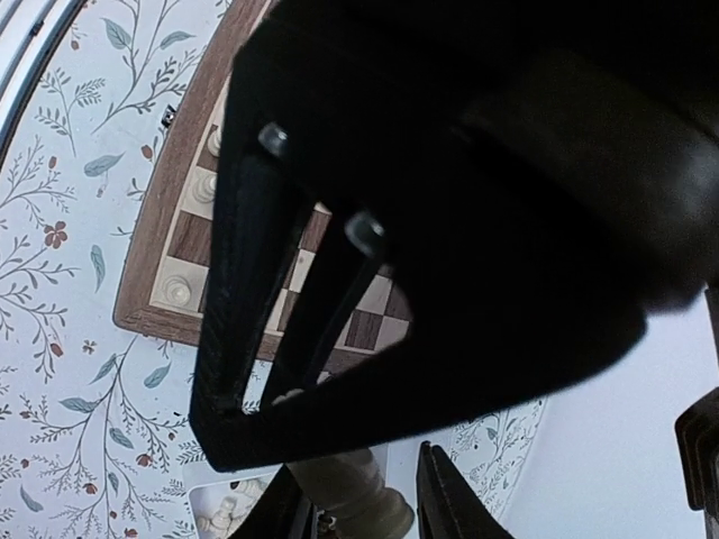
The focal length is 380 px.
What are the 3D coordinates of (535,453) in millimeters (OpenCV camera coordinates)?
(290, 310, 542)

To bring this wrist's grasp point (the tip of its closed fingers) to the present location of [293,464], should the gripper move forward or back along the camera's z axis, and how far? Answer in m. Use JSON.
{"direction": "back", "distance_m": 0.021}

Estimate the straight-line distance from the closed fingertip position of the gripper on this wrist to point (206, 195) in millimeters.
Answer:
200

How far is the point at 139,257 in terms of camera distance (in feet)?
0.70

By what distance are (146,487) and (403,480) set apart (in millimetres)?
269

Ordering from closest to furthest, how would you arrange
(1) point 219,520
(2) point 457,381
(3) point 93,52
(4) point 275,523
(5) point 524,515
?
(2) point 457,381, (4) point 275,523, (3) point 93,52, (1) point 219,520, (5) point 524,515

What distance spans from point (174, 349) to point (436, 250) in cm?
26.9

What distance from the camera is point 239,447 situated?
62mm

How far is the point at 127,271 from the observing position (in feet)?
0.69

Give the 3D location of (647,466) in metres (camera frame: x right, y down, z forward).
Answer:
(0.408, 0.284, 0.387)

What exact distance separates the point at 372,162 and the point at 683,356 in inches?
23.48

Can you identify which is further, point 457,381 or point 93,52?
point 93,52

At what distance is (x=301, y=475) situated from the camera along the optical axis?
2.75 inches

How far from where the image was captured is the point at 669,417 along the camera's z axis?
38.9 centimetres

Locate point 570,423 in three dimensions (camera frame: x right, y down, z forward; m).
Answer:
(0.332, 0.249, 0.513)

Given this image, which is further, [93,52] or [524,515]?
[524,515]

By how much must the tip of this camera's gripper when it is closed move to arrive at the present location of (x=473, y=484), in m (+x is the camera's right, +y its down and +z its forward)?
(0.156, 0.251, 0.367)

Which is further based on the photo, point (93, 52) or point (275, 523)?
point (93, 52)

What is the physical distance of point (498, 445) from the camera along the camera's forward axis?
0.48 m

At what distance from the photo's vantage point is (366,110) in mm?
36

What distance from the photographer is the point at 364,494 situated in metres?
0.07

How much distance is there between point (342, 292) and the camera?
0.294 ft

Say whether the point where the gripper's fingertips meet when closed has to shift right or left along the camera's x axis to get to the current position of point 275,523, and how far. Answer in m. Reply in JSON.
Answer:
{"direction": "left", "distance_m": 0.018}

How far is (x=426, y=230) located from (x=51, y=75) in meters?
0.30

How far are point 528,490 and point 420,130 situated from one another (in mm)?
684

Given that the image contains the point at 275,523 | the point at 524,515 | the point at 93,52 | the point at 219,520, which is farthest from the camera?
the point at 524,515

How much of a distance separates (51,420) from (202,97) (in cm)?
25.7
